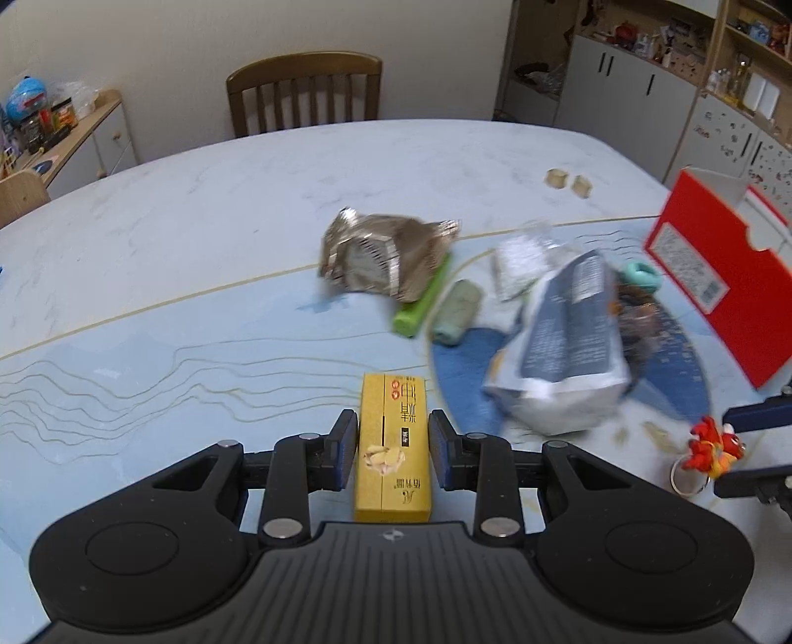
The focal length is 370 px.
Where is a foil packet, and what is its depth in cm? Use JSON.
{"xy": [386, 258], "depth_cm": 23.1}
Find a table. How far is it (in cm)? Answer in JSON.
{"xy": [198, 238], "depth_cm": 29.8}
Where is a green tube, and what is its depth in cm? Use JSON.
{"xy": [421, 307], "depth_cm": 23.8}
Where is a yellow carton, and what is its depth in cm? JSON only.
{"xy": [394, 446], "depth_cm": 13.3}
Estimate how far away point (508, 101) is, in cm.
260.2
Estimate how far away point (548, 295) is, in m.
0.233
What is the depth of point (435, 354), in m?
0.235
